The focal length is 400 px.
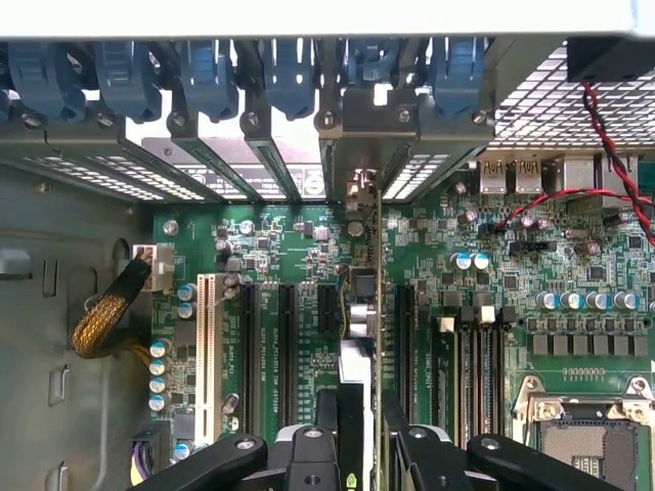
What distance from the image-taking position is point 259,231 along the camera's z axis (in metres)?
0.219

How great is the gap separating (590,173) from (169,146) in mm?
184

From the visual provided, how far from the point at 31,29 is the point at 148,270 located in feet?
0.397

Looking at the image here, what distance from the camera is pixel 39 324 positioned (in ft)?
0.482

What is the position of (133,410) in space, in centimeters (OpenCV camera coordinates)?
(-10.2, 8.5, 21.0)

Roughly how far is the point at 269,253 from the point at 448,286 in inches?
3.85

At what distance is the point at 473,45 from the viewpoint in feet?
0.301

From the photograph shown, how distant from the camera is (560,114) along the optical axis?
143 mm

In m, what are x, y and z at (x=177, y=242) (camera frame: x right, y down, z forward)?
(-0.081, -0.004, 0.219)

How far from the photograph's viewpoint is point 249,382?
21.4 centimetres

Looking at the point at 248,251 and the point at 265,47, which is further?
the point at 248,251

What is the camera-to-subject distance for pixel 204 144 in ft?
0.387

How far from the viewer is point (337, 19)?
0.221ft

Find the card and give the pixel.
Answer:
(360, 308)

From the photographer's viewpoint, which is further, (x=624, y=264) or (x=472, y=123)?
(x=624, y=264)

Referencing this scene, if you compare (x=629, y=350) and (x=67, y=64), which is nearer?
(x=67, y=64)

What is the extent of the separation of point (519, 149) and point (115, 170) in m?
0.171

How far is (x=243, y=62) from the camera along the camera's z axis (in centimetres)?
10.3
